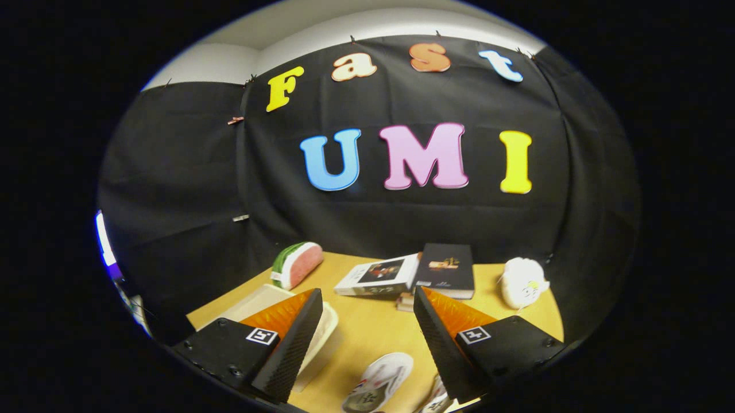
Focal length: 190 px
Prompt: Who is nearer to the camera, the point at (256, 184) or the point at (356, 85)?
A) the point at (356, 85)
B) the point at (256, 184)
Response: A) the point at (356, 85)

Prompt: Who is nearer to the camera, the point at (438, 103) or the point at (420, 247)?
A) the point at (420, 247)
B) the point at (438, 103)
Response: B) the point at (438, 103)

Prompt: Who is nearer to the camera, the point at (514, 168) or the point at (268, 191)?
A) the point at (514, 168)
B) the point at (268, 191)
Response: A) the point at (514, 168)

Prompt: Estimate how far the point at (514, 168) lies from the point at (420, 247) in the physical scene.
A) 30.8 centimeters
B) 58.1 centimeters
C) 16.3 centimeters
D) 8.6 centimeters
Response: B) 58.1 centimeters

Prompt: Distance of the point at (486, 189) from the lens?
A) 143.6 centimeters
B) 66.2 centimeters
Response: B) 66.2 centimeters

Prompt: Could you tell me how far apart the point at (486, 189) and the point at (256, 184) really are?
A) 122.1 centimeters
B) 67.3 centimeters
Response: A) 122.1 centimeters

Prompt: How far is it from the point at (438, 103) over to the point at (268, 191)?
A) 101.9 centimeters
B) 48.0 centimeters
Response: A) 101.9 centimeters

